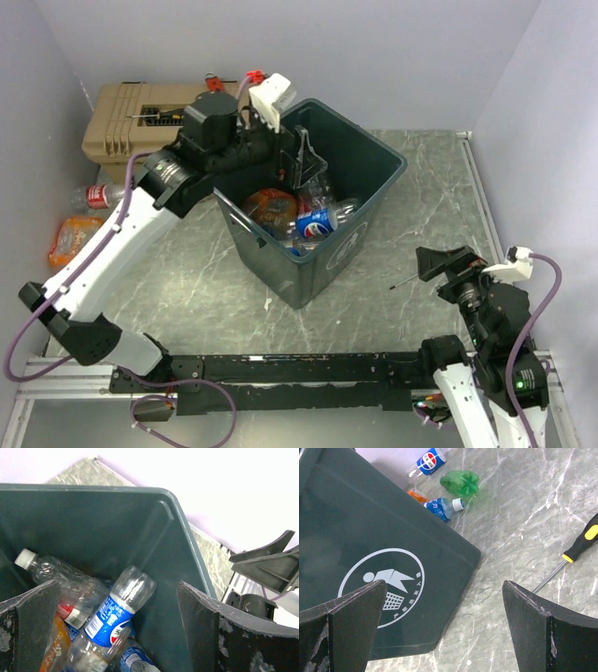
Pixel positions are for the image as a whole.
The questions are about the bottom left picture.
Checking alignment with the white-capped bottle at (47, 570): does the arm go left or right? left
